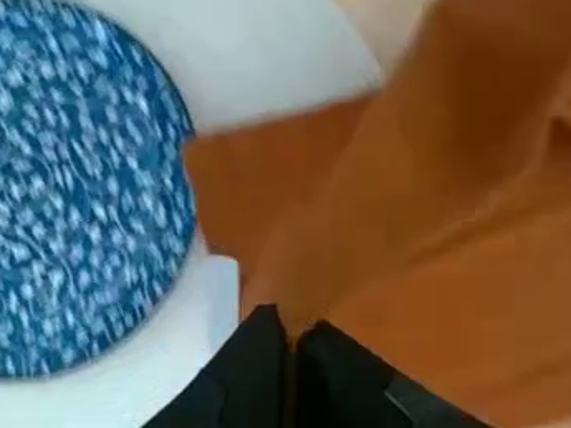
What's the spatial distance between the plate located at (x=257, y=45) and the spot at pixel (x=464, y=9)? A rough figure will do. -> I'd say 4 inches.
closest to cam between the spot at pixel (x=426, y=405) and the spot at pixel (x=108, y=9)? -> The spot at pixel (x=426, y=405) is nearer the lens.
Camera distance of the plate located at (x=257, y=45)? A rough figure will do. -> About 12 inches.
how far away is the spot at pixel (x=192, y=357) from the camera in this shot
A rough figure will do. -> Roughly 12 inches from the viewpoint.
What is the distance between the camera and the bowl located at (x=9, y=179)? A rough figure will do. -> Roughly 12 inches from the viewpoint.
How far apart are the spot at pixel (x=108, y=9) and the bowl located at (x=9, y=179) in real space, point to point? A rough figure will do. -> ~5 inches
